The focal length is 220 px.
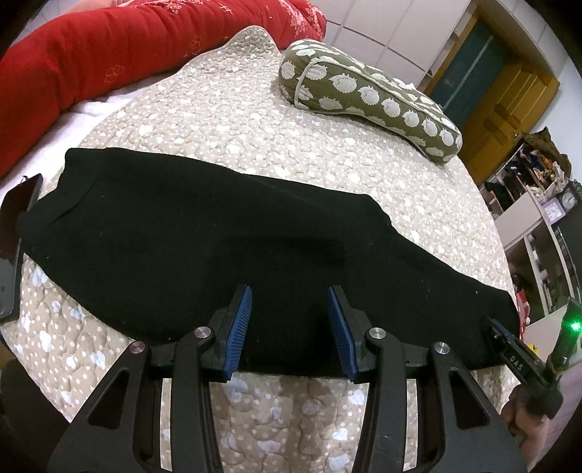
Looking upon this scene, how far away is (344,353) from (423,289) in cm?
13.9

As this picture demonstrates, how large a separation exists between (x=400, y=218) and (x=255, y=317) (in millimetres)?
207

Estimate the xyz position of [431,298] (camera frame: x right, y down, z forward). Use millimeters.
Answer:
(130, 55, 169)

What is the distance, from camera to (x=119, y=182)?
5.59 inches

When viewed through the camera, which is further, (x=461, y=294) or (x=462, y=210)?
(x=462, y=210)

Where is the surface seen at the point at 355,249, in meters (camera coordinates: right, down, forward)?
(0.053, 0.009, 0.169)

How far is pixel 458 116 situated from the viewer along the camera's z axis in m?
2.164

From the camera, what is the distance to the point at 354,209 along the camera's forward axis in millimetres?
187

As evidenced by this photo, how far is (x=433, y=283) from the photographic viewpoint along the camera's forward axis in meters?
0.177

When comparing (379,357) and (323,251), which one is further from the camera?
(323,251)

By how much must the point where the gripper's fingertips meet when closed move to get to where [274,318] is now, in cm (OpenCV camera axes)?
(-0.8, 1.5, 0.3)

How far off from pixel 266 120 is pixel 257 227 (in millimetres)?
196

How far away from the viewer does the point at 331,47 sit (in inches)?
12.96

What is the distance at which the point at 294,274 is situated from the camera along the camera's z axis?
150mm

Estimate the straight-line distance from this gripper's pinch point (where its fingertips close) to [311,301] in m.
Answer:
0.022

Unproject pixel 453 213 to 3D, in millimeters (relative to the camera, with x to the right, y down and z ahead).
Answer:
(289, -44, 314)

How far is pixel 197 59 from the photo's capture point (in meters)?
0.307

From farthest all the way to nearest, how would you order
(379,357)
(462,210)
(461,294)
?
(462,210) → (461,294) → (379,357)

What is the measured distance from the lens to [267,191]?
0.164 meters

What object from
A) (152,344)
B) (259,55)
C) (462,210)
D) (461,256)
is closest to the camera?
(152,344)

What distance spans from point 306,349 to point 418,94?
0.580 meters

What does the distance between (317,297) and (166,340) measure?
3.96 inches

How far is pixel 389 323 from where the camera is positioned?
0.151 meters

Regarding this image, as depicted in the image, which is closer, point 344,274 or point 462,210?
point 344,274

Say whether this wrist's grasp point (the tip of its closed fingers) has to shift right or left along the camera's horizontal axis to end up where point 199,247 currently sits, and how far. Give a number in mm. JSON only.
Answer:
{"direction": "left", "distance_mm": 59}

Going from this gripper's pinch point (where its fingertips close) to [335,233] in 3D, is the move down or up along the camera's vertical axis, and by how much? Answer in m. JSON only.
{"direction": "up", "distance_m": 0.038}

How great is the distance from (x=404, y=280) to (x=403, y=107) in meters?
0.330
